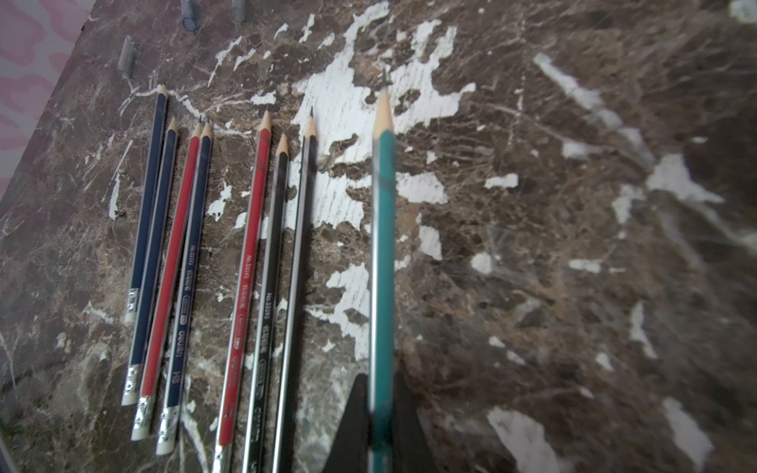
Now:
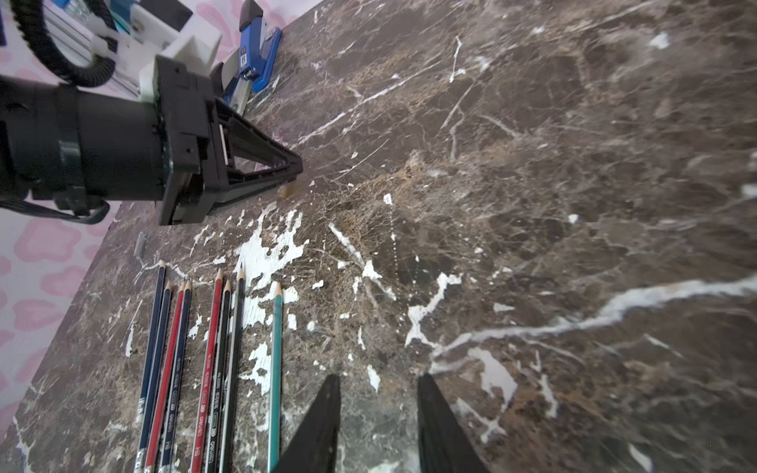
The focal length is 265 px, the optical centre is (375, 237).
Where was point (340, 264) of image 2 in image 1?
[570, 148]
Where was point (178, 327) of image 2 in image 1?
[191, 195]
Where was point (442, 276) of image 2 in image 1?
out of view
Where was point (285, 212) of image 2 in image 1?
[411, 23]
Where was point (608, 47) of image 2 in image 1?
out of view
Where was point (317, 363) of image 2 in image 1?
[500, 344]
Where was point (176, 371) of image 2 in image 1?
[189, 265]
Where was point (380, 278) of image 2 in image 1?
[714, 202]
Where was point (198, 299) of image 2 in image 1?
[224, 157]
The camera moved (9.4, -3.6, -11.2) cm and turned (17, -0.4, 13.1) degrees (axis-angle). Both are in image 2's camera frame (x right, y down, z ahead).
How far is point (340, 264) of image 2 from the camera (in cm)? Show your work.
Match in image 1: (570, 148)
Lens distortion: small
With the camera's turn undone = (570, 148) rotated by (-17, 0.4, -13.1) degrees = (543, 190)
Disparity in x = 543 - 340 = 203 px
Pixels from centre = 543 - 375 = 168 px
Depth = (focal length · move right - pixels from centre · move ahead) / disparity = (265 · 9.4 - 168 · (-11.2)) / 203 = (2491 - (-1881.6)) / 203 = 4372.6 / 203 = 21.5 cm
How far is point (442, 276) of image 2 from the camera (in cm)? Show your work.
Match in image 1: out of view, so can't triangulate
Depth ≈ 17.0 cm
